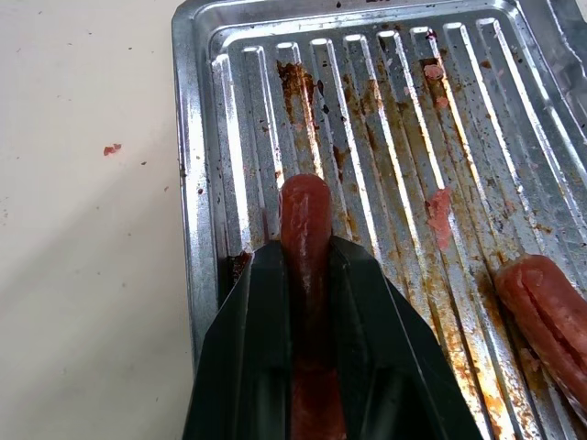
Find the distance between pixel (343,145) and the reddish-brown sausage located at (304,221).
45 millimetres
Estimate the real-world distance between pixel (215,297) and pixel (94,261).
45 millimetres
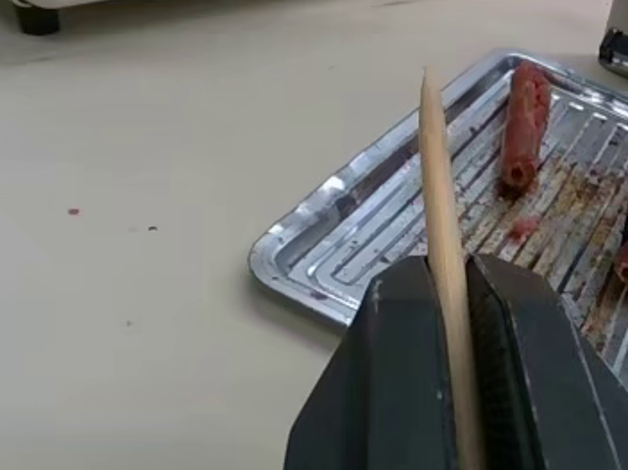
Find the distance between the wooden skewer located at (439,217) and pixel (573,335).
34 millimetres
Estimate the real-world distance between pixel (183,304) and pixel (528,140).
161 millimetres
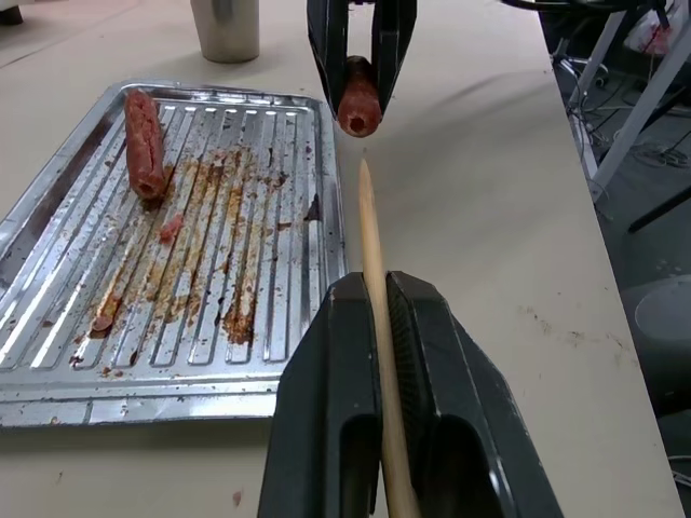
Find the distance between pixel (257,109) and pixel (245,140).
39 millimetres
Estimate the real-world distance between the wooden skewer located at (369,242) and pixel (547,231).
141 millimetres
